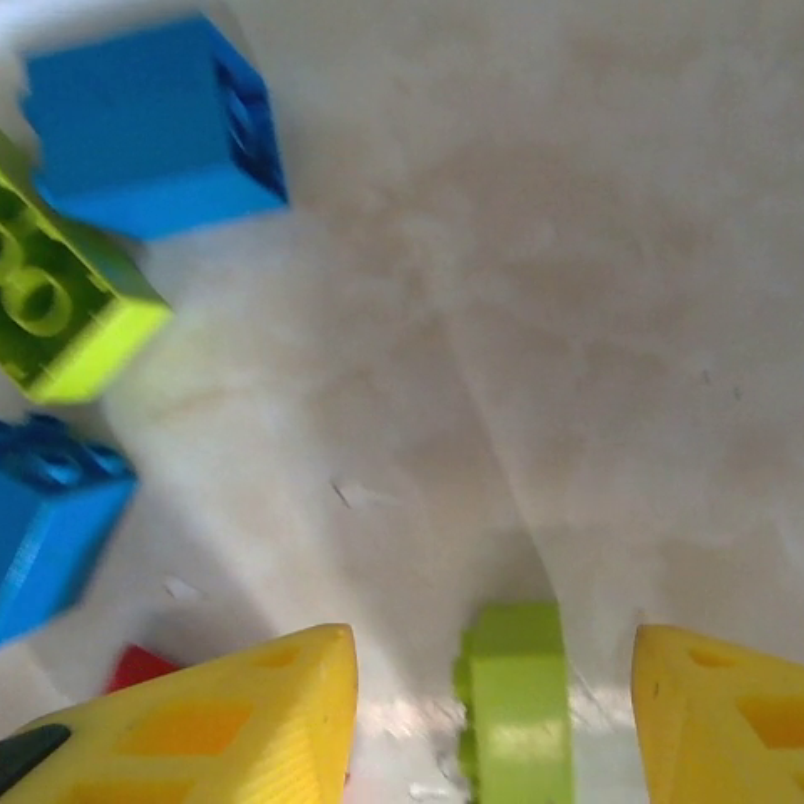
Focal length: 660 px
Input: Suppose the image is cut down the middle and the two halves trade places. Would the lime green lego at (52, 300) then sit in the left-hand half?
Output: no
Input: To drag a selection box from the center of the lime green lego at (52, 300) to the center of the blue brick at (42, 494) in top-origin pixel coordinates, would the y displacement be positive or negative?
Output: positive
